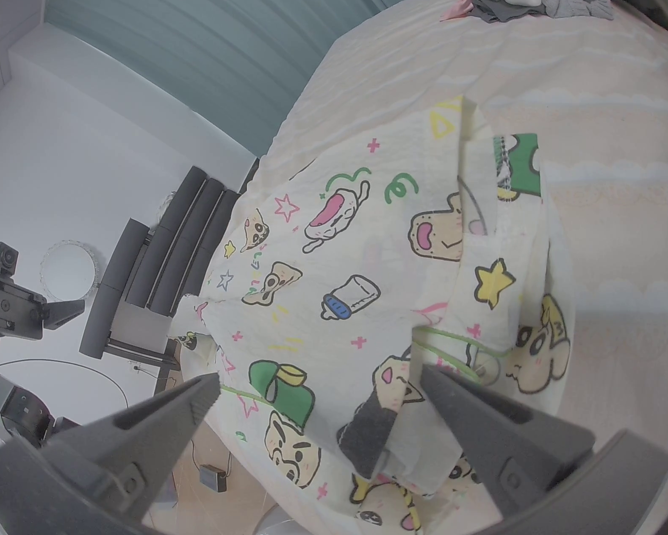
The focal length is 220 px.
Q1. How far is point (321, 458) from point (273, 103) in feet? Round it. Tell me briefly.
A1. Roughly 7 feet in a straight line.

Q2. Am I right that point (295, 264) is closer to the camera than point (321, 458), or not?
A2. No.

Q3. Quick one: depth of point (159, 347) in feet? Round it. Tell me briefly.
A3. Approximately 5 feet.

